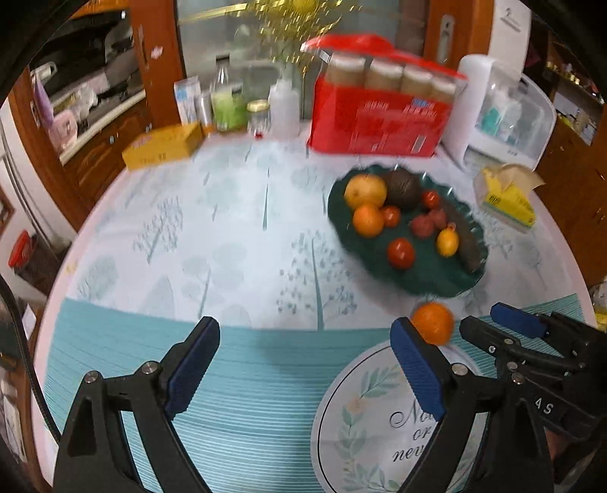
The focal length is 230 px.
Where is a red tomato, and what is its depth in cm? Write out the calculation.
Pixel: (401, 254)
Endpoints: (401, 237), (401, 269)
Apparent size = 269 − 237 = 32 px
True size ≈ 3.6 cm
Distance = focal length × true size / apparent size = 230 × 3.6 / 32 = 25.9 cm
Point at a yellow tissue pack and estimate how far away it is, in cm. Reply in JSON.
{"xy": [175, 142], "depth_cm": 38.6}
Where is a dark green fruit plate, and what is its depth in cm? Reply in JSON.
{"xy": [433, 274], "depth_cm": 25.4}
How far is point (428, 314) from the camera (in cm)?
19.9
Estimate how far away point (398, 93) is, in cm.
29.3
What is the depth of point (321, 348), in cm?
21.4
